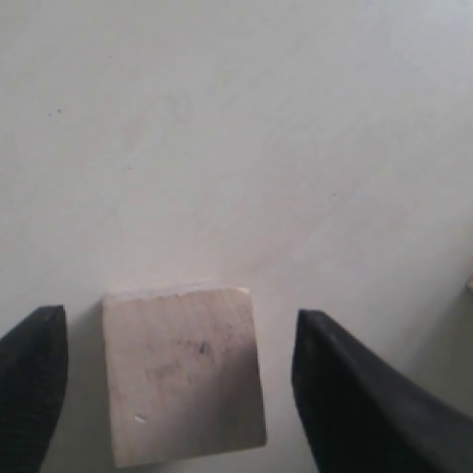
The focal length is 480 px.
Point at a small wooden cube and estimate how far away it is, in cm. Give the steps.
Position in the image: (181, 350)
Edges: (109, 381), (258, 365)
Span in pixels = √((258 - 109)² + (381 - 365)²) = 150 px
Physical span ≈ 3.7 cm
Distance from the camera = focal length × physical span / span in pixels = 480 × 3.7 / 150 = 11.8 cm
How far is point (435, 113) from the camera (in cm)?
18.0
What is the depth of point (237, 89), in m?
0.173
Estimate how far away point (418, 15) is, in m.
0.183
